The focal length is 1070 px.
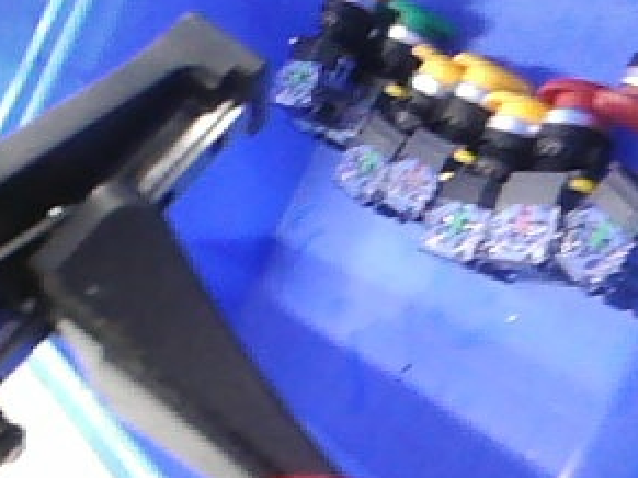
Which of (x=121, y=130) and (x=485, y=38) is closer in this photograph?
(x=121, y=130)

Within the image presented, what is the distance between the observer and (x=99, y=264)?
0.518 feet

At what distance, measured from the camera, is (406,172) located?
1.665ft

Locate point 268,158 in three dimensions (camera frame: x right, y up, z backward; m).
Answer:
(-0.029, 0.045, -0.610)

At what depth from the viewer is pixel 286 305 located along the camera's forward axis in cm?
58.0

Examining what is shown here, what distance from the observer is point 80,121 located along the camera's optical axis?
171 millimetres

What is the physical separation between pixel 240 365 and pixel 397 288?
1.168 feet

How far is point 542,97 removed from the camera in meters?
0.436

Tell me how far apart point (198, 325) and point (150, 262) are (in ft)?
0.040

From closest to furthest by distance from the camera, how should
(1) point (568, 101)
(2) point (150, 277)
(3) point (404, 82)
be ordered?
(2) point (150, 277) < (1) point (568, 101) < (3) point (404, 82)

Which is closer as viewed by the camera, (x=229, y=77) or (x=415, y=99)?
(x=229, y=77)

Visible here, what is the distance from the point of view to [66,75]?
53.8 cm

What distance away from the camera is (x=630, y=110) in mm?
388

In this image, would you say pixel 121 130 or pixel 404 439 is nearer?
pixel 121 130

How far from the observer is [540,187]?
1.362ft

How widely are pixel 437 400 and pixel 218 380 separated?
31.1 centimetres

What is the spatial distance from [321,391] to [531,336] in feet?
0.430

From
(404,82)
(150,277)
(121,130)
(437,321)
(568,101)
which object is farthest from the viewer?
(404,82)

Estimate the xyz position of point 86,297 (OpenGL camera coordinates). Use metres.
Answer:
(-0.034, -0.009, -0.157)

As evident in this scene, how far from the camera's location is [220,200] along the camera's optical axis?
23.70 inches

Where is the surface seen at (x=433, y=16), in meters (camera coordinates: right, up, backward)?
(0.055, 0.109, -0.548)

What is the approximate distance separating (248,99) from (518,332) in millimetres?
263
